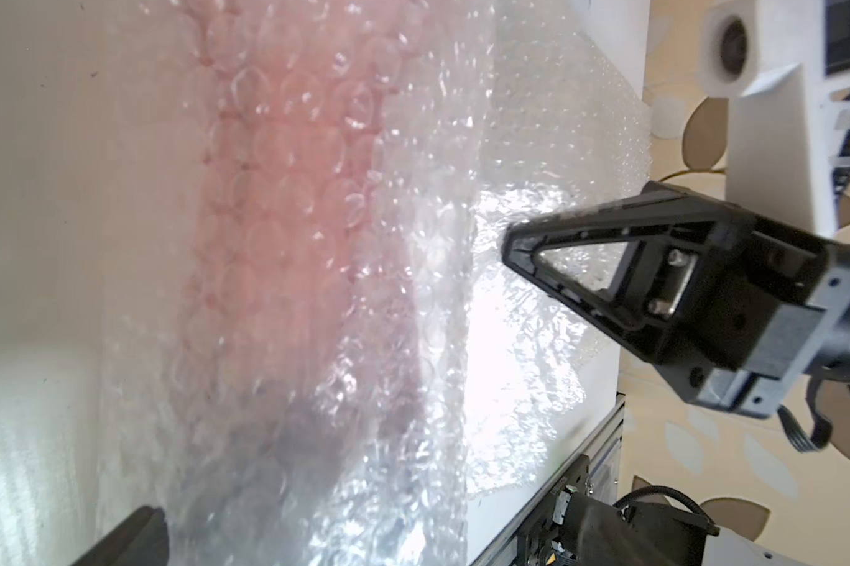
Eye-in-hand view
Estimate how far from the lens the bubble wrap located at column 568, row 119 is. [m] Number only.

0.411

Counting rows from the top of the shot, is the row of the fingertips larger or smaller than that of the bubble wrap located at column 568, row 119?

larger

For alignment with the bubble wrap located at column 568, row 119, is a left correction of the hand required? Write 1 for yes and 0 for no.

0

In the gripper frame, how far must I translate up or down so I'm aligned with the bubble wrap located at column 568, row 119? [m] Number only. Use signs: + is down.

-0.044

